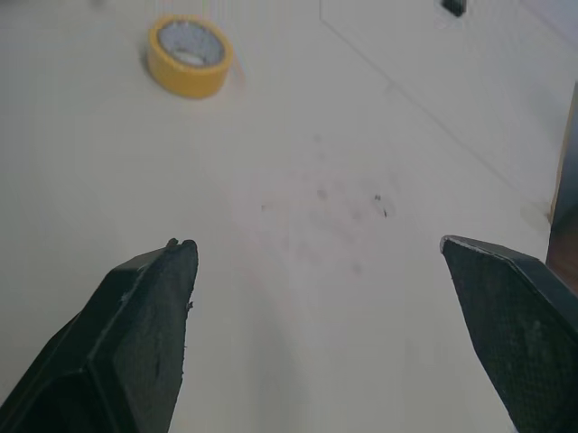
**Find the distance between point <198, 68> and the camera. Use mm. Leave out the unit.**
193

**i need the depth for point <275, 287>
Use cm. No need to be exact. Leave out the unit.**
16

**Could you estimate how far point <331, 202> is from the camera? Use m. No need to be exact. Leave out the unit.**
0.20

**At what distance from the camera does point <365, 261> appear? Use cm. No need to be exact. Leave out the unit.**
19

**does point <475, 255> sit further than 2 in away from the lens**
yes

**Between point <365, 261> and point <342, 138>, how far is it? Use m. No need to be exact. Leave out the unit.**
0.08

